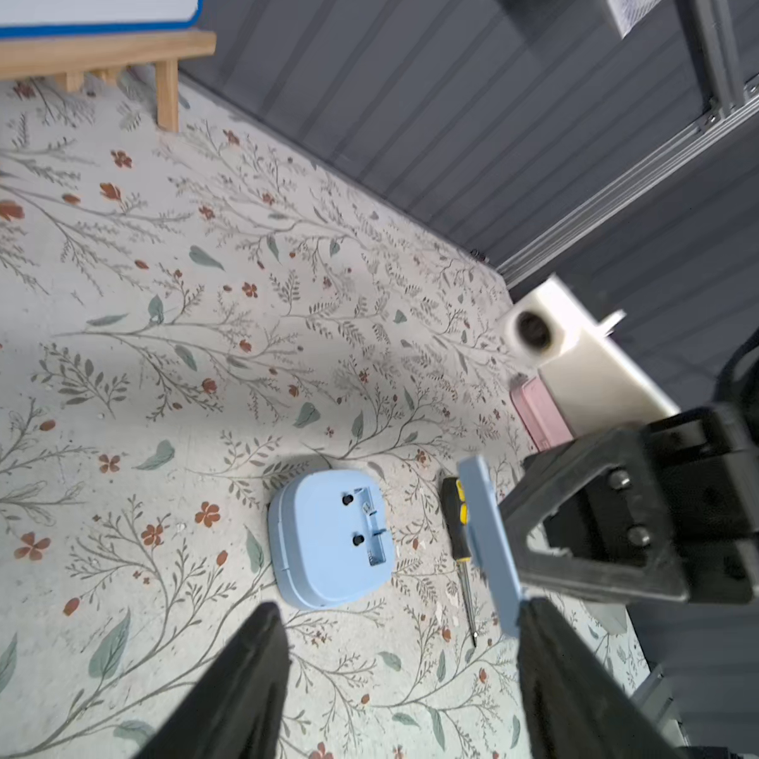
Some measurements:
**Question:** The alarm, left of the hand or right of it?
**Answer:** left

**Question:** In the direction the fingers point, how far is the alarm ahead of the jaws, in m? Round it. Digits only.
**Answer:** 0.16

